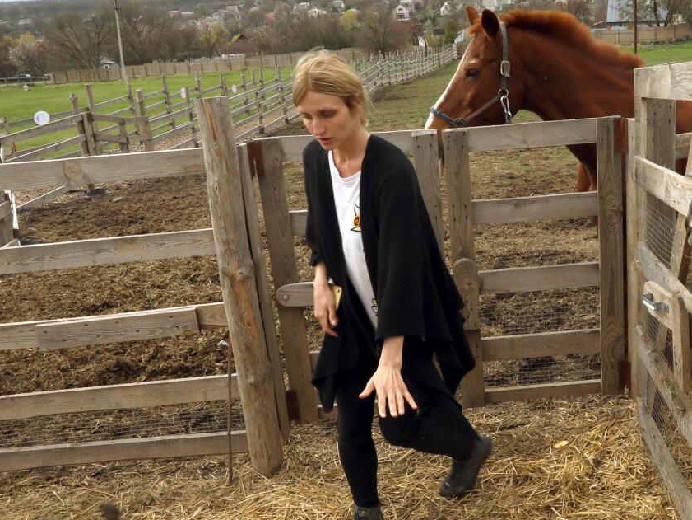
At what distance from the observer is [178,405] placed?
5413 mm

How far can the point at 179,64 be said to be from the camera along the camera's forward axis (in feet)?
178

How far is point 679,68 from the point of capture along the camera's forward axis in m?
3.30

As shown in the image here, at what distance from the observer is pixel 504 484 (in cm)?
418

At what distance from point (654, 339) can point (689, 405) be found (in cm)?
104

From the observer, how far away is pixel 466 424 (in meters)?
3.71

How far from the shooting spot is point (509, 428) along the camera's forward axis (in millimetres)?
4795

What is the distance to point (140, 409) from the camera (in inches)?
237

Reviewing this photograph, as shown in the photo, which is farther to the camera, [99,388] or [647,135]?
[99,388]

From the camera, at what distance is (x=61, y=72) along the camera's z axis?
55.7m

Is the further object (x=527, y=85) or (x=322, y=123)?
(x=527, y=85)

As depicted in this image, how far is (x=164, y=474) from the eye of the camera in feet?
16.3

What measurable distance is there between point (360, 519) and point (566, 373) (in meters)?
2.50

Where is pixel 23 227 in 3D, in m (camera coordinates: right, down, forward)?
(-4.56, -0.48, 12.62)

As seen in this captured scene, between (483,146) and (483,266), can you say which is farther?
(483,266)

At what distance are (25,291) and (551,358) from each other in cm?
562

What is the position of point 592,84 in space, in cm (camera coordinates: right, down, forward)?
(235, -168, 707)

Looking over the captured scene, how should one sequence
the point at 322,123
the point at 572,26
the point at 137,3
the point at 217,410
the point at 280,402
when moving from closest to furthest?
the point at 322,123, the point at 280,402, the point at 217,410, the point at 572,26, the point at 137,3

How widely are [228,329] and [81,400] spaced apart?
1005 millimetres

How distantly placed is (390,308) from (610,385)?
97.6 inches

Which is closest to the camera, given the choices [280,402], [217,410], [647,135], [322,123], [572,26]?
[322,123]

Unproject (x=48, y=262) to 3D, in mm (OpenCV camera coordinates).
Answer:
(-1578, 10, 4724)

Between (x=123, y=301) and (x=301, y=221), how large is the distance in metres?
1.86
